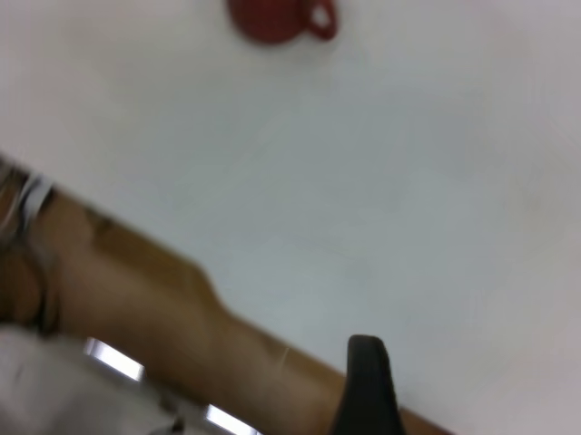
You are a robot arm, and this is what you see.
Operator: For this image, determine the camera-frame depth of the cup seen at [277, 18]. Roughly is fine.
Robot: I'd say 0.53 m.
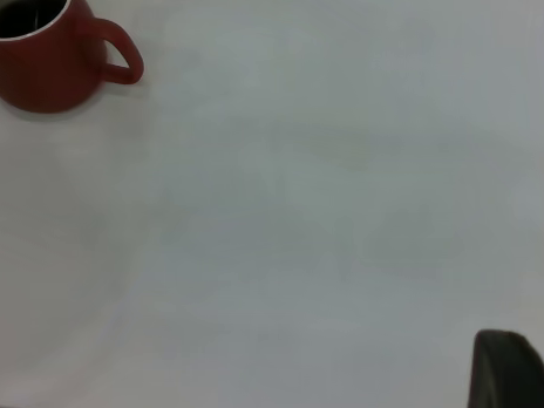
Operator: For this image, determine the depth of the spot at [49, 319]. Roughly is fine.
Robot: I'd say 0.50 m.
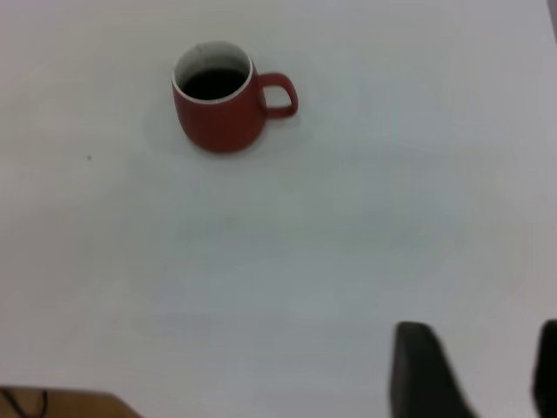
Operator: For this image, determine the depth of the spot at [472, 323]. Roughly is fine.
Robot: I'd say 0.49 m.
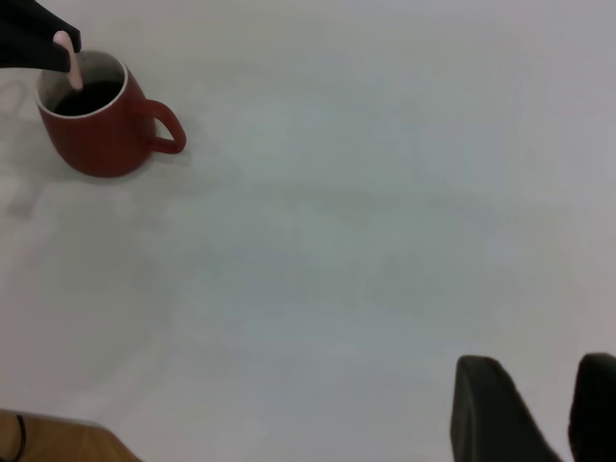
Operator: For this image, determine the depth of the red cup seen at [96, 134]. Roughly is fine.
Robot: I'd say 0.52 m.
